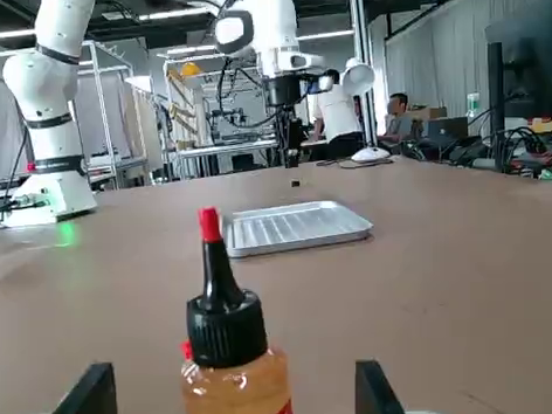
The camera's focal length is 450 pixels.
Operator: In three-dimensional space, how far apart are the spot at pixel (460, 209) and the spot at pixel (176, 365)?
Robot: Approximately 0.508 meters
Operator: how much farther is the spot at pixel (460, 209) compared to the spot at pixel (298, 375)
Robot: Approximately 0.393 meters
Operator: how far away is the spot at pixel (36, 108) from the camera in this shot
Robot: Approximately 1.048 meters
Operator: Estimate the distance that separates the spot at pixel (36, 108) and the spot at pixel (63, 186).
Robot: Approximately 0.193 meters
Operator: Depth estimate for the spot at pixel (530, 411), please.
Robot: Approximately 0.221 meters
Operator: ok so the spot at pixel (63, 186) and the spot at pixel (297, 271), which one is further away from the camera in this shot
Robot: The spot at pixel (63, 186)
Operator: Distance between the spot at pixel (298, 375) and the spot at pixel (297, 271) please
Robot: Approximately 0.202 meters
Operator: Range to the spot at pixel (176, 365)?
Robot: Approximately 0.307 meters
